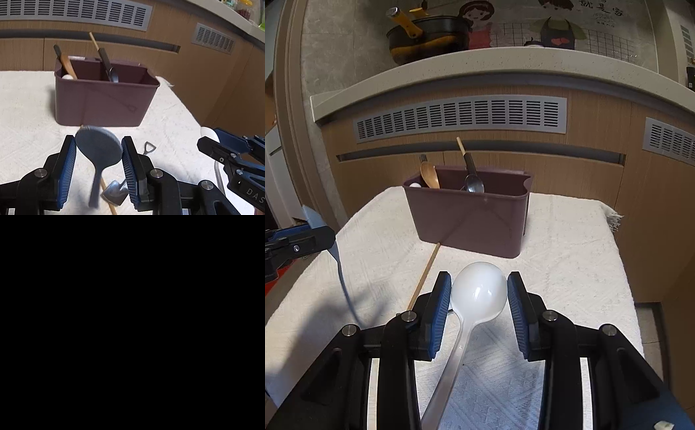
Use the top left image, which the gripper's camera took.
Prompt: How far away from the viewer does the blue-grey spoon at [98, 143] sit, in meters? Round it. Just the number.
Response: 0.11

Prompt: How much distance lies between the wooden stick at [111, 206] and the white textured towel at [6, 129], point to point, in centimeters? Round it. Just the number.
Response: 22

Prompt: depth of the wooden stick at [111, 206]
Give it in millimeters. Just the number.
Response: 217

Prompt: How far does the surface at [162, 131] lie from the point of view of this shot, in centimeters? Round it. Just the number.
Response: 38

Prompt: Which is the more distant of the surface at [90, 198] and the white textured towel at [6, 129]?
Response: white textured towel at [6, 129]

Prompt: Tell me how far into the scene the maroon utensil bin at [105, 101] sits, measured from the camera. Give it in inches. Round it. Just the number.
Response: 12

